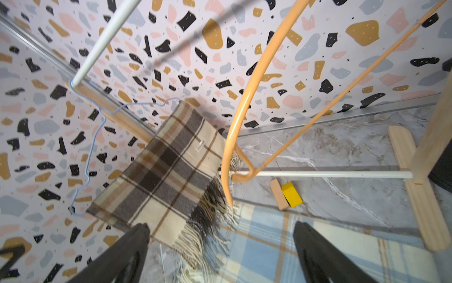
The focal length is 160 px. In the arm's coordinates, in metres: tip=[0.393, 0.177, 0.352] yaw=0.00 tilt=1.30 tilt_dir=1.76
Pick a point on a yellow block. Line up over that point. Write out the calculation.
Yellow block: pixel (292, 197)
Going straight down, the gripper lands: below the picture
Offset right in the picture ≈ -0.004 m
Offset up in the picture ≈ 0.150 m
Picture right, in the arm's axes = (cos(yaw), sin(yaw)) = (cos(0.00), sin(0.00)) = (1.000, 0.000)
Picture up, in the arm's axes = (-sin(yaw), cos(yaw)) = (0.000, 1.000)
Move = offset right × picture right + offset up × picture up = -0.004 × (1.000, 0.000) + 0.150 × (0.000, 1.000) = (-0.004, 0.150) m
Goal = tip + move = (0.393, 0.177) + (-0.004, 0.150) = (0.389, 0.327) m
Distance to move = √((-0.004)² + 0.150²) = 0.150 m
Lined up before moving (within 0.02 m)? 0.150 ≥ 0.02, so no
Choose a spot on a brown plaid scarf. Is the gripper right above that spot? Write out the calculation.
Brown plaid scarf: pixel (167, 193)
Going straight down, the gripper lands: below the picture
Offset right in the picture ≈ -0.327 m
Offset up in the picture ≈ 0.197 m
Picture right, in the arm's axes = (cos(yaw), sin(yaw)) = (cos(0.00), sin(0.00)) = (1.000, 0.000)
Picture up, in the arm's axes = (-sin(yaw), cos(yaw)) = (0.000, 1.000)
Move = offset right × picture right + offset up × picture up = -0.327 × (1.000, 0.000) + 0.197 × (0.000, 1.000) = (-0.327, 0.197) m
Goal = tip + move = (0.393, 0.177) + (-0.327, 0.197) = (0.066, 0.374) m
Distance to move = √((-0.327)² + 0.197²) = 0.382 m
Lined up (within 0.02 m)? 0.382 ≥ 0.02, so no
